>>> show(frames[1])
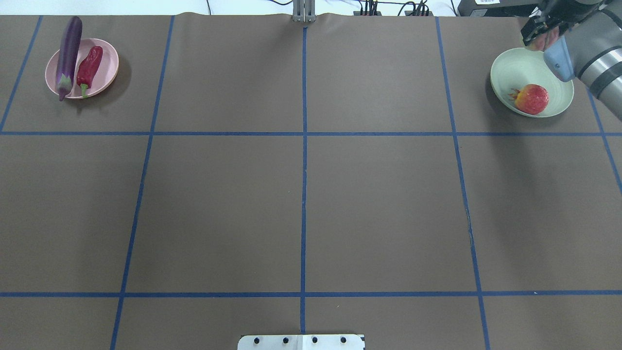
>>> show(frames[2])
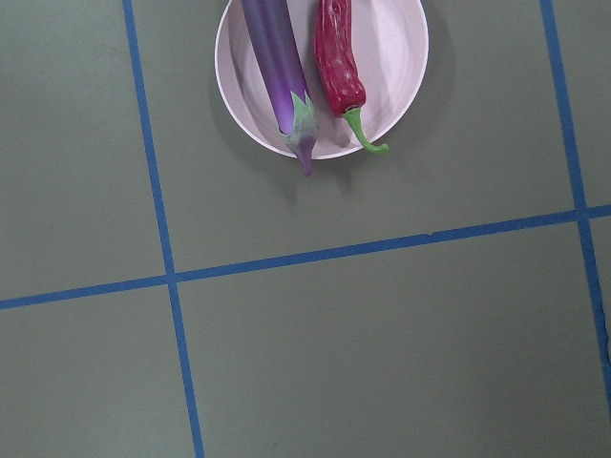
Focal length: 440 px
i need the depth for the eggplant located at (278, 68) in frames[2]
0.391 meters
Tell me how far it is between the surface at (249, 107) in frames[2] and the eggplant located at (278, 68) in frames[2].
0.062 meters
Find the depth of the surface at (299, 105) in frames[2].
0.387 meters
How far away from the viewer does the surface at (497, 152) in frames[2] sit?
0.409 meters
